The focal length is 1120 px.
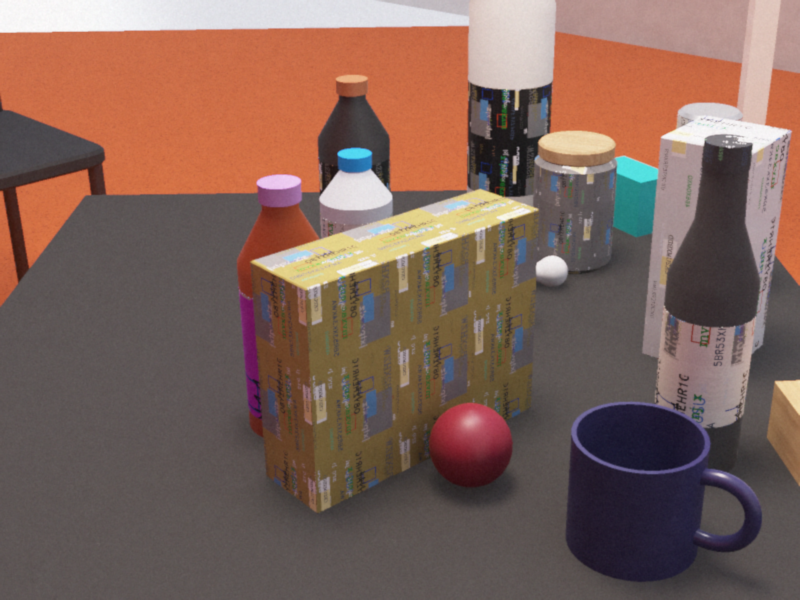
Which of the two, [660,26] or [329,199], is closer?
[329,199]

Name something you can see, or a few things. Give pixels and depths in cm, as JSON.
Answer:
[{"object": "box", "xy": [391, 339], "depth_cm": 73.3}, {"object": "mug", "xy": [645, 505], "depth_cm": 64.9}]

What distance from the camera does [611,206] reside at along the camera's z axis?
1075mm

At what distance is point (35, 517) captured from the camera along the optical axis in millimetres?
740

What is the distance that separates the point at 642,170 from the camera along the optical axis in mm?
1188

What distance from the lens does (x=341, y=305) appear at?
0.694m

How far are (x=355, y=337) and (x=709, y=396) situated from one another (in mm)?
240

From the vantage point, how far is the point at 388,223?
0.768 metres

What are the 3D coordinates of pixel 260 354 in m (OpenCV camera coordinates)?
(-0.092, 0.036, 0.736)

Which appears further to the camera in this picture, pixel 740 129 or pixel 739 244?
pixel 740 129

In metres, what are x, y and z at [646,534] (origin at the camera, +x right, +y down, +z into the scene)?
(0.145, 0.138, 0.657)

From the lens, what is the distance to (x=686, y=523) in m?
0.664

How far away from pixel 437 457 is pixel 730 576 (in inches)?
7.78

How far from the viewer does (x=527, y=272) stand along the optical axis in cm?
80.4

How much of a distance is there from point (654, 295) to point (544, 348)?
0.339ft

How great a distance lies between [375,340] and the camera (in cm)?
72.3

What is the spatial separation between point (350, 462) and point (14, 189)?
1816 mm

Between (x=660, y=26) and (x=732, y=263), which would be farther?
(x=660, y=26)
